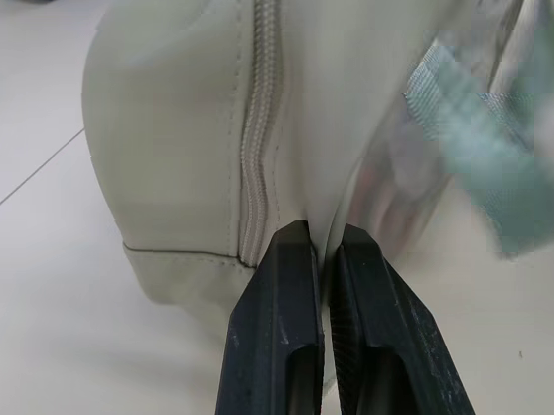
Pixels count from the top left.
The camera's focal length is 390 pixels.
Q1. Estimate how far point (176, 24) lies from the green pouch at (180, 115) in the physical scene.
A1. It's about 20 millimeters.

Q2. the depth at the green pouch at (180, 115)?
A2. Close to 94 millimeters.

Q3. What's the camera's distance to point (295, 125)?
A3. Looks like 89 millimeters.

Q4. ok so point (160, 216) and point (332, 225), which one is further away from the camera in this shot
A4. Point (160, 216), by depth.

